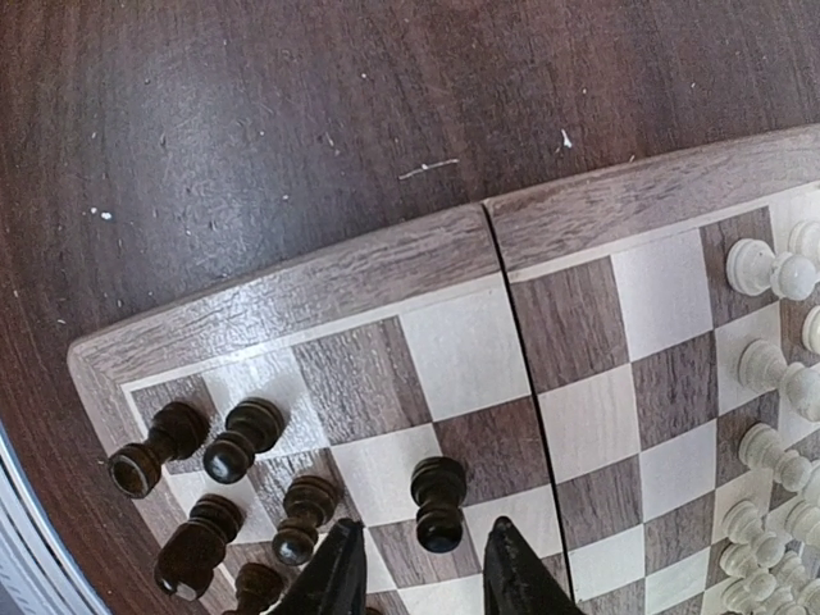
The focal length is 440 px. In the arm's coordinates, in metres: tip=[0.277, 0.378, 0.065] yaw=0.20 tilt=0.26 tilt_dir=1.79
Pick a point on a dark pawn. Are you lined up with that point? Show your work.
Dark pawn: at (440, 499)
Where the gripper would land: (423, 536)
Error right in the picture ≈ 0.004 m
Error up in the picture ≈ 0.004 m
Picture right, in the arm's axes = (cos(yaw), sin(yaw)) = (cos(0.20), sin(0.20)) = (0.980, 0.199)
Picture up, in the arm's axes = (-sin(yaw), cos(yaw)) = (-0.199, 0.980)
Move = error right × picture right + error up × picture up = 0.004 × (0.980, 0.199) + 0.004 × (-0.199, 0.980) = (0.003, 0.005) m
Goal = tip + move = (0.277, 0.378) + (0.003, 0.005) = (0.280, 0.383) m
Distance to move = √(0.003² + 0.005²) = 0.006 m
Lined up (within 0.02 m)? 0.006 < 0.02, so yes
